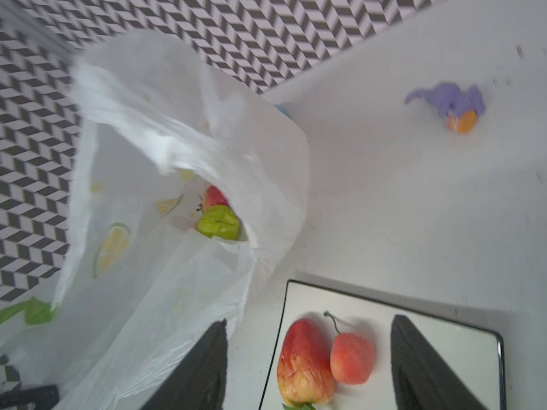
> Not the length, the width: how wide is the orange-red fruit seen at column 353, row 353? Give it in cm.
Roughly 3.9 centimeters.
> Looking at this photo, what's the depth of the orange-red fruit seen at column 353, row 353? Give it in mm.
Roughly 227 millimeters.
